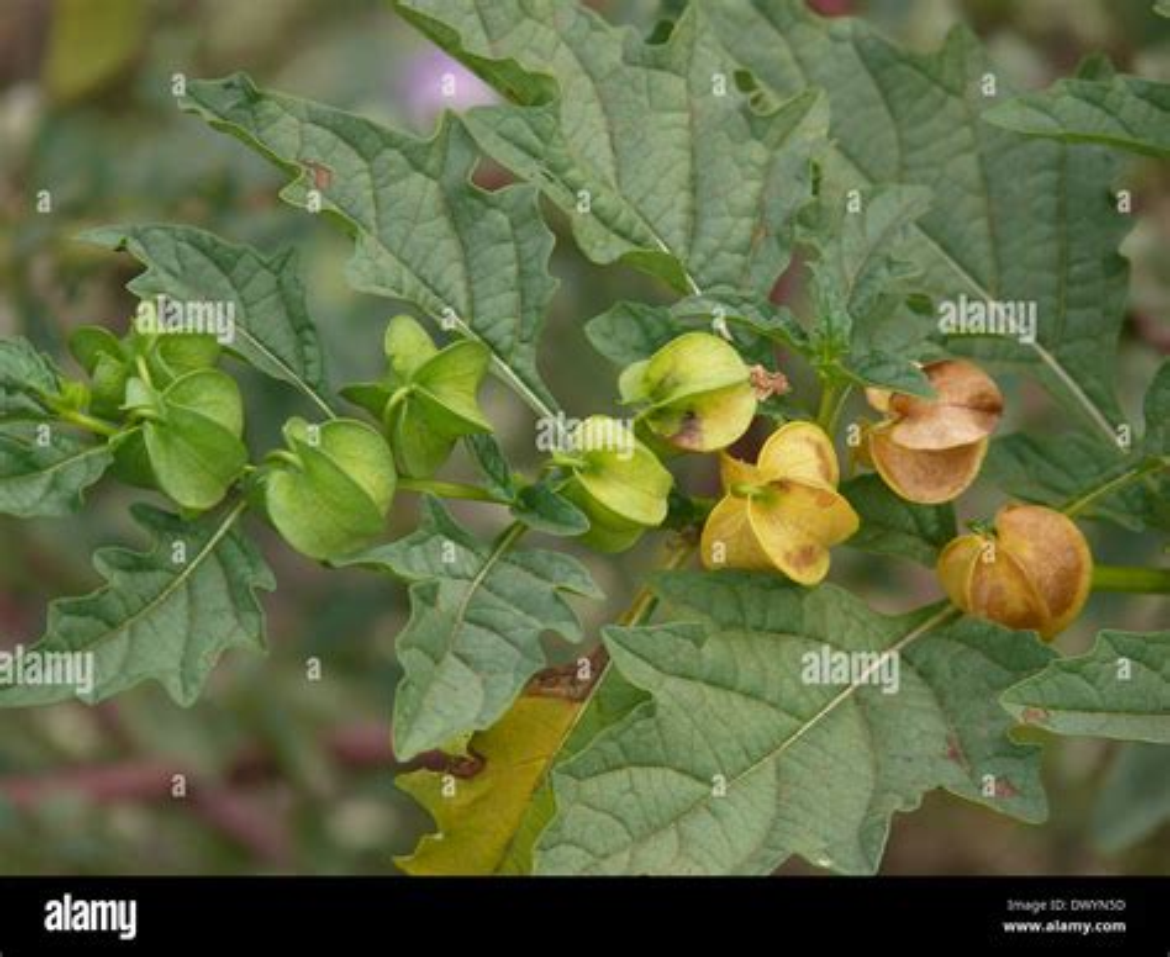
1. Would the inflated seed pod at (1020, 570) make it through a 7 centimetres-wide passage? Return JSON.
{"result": true}
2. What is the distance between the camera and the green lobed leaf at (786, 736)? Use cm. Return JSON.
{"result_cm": 56.7}
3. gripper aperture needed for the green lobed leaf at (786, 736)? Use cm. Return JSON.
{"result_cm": 5.2}
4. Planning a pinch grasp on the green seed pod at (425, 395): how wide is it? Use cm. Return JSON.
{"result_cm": 2.5}
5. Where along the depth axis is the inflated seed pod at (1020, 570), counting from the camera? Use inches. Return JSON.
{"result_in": 22.5}
